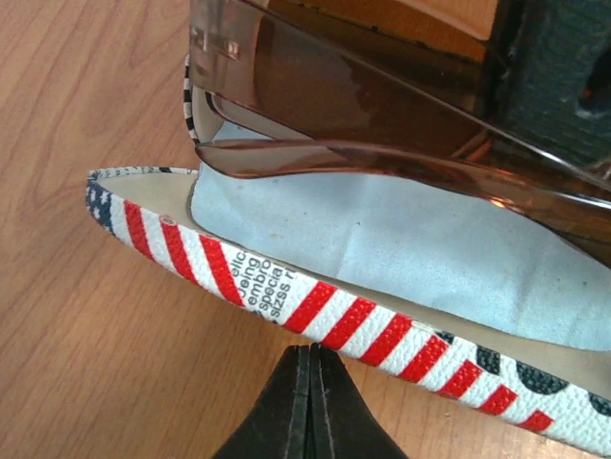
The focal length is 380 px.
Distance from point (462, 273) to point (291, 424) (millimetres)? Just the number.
74
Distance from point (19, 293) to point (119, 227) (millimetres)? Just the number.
72
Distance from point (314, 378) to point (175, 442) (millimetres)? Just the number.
61
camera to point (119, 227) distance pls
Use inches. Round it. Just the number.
3
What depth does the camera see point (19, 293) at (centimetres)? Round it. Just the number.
12
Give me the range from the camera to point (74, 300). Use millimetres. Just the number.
121
